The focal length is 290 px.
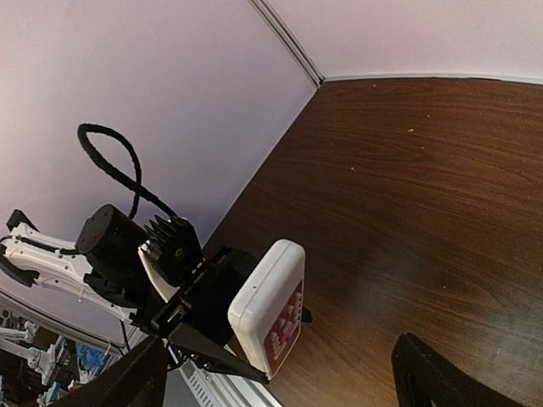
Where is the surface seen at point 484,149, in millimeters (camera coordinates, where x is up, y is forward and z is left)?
(86, 384, -344)

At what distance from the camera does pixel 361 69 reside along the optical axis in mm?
718

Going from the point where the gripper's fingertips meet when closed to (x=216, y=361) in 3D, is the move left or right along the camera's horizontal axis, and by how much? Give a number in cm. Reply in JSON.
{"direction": "left", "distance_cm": 4.5}

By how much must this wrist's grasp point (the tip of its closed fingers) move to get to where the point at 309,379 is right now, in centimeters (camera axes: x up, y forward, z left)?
(-20.3, 26.9, -4.7)

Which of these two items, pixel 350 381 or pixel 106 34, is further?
pixel 106 34

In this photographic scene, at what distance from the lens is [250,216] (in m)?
0.655

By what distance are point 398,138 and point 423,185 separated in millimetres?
130

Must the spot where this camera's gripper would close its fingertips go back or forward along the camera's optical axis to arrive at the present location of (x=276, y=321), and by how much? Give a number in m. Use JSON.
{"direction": "forward", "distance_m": 0.050}

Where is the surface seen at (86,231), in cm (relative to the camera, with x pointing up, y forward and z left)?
(-3.1, 25.7, 19.9)

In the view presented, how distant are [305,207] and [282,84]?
0.447 metres

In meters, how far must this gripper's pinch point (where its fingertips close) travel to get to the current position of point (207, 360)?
0.145

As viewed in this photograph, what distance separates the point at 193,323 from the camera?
21.9 centimetres

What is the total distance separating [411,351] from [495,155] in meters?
0.438

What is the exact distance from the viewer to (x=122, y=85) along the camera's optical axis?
1.830ft

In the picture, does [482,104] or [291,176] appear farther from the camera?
[291,176]

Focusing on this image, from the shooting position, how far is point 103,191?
0.586 m

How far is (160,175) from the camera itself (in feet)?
2.188

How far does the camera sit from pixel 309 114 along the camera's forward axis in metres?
0.755

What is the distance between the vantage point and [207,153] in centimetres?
72.9

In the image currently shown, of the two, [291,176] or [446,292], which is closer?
[446,292]

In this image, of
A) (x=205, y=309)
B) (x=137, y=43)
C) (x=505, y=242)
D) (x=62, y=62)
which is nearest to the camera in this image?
(x=205, y=309)

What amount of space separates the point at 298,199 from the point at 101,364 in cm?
78.6

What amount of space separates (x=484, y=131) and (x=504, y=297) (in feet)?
0.936

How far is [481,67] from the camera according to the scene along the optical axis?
0.459 m

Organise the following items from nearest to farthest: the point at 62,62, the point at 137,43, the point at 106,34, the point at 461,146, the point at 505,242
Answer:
the point at 505,242 → the point at 461,146 → the point at 62,62 → the point at 106,34 → the point at 137,43

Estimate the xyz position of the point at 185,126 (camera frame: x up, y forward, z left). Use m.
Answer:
(0.187, 0.678, 0.224)

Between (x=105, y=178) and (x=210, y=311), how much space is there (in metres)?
0.512
